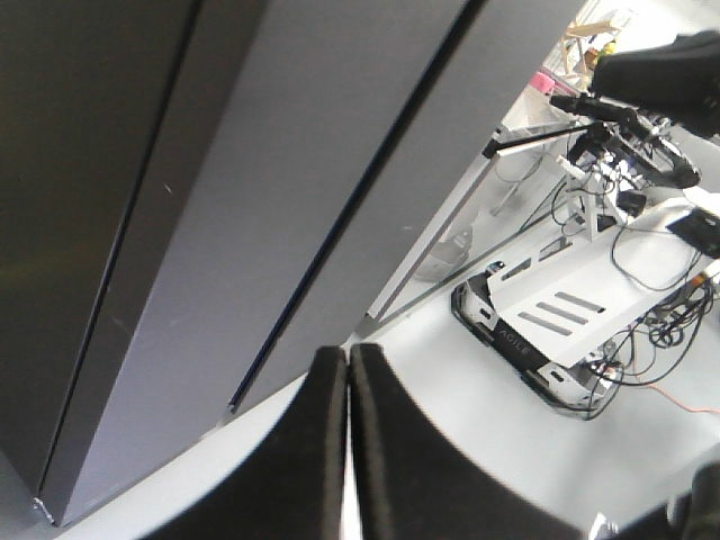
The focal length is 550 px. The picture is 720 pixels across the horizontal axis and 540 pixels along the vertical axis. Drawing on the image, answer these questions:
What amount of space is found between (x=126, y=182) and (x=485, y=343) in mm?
1658

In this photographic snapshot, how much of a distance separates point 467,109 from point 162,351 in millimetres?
659

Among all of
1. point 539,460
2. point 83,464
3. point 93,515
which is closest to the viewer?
point 83,464

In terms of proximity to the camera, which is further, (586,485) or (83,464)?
(586,485)

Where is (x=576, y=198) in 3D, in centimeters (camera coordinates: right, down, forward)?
(76.4, -16.5, 183.4)

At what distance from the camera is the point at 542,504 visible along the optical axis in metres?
1.612

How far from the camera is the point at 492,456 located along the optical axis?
5.458 feet

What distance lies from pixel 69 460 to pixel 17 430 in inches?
6.87

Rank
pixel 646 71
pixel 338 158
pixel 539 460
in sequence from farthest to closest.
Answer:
pixel 539 460
pixel 338 158
pixel 646 71

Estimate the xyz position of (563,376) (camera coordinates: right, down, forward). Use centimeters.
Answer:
(74.7, 43.6, 190.8)

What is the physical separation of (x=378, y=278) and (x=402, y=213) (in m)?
0.273

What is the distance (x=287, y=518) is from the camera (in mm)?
61

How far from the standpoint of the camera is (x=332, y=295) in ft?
3.990

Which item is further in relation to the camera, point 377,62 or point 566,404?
point 566,404

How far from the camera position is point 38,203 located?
76.5cm

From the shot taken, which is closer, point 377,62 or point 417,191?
point 377,62

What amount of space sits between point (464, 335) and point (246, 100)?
1.636 m

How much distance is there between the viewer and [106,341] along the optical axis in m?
0.758

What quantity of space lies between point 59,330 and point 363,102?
0.549 meters

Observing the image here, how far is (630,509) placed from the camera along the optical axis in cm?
175.9

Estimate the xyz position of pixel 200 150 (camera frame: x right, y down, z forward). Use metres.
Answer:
(-0.146, -0.100, 0.567)

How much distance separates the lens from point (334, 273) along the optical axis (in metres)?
1.127

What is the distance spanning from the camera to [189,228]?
62.7cm
